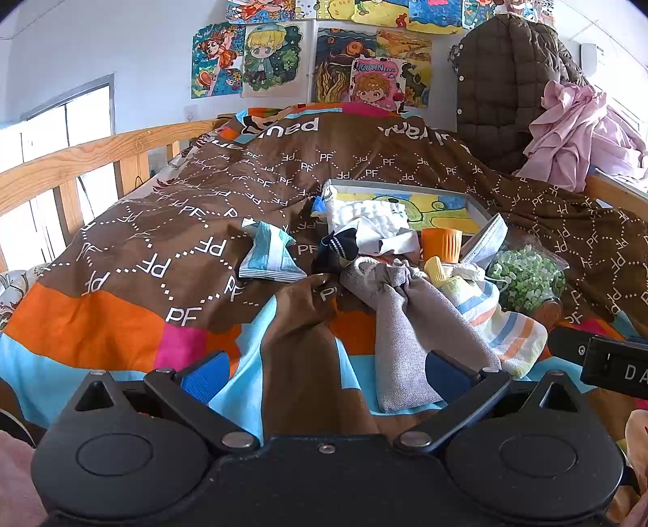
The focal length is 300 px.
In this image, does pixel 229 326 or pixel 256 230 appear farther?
pixel 256 230

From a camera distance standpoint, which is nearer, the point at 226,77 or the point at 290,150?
the point at 290,150

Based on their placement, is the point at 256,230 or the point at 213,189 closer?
the point at 256,230

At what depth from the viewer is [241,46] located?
0.998 m

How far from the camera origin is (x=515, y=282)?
1.163ft

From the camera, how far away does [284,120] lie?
860 mm

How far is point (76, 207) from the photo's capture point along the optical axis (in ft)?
1.188

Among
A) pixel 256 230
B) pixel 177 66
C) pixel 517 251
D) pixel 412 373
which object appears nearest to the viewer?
pixel 412 373

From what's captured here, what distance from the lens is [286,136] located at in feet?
2.606

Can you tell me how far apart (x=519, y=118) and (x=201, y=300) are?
0.997m

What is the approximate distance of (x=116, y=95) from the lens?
1.039 m

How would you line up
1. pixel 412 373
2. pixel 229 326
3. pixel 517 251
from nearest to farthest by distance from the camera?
pixel 412 373, pixel 229 326, pixel 517 251

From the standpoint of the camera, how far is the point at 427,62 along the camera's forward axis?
104.3cm

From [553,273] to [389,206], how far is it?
0.280 meters

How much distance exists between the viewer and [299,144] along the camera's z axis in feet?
2.472

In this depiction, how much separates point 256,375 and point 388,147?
74.6 cm

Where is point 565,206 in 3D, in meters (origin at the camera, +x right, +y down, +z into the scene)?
(0.528, -0.163, 0.508)

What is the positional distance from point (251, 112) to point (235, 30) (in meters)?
0.460

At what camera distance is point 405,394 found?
0.208m

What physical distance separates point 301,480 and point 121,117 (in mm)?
1722

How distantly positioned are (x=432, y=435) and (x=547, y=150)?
0.834m

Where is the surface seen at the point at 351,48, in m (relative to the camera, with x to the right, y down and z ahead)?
(0.101, -0.994, 1.020)

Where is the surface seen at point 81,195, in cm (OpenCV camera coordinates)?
(-42.3, -14.4, 37.5)
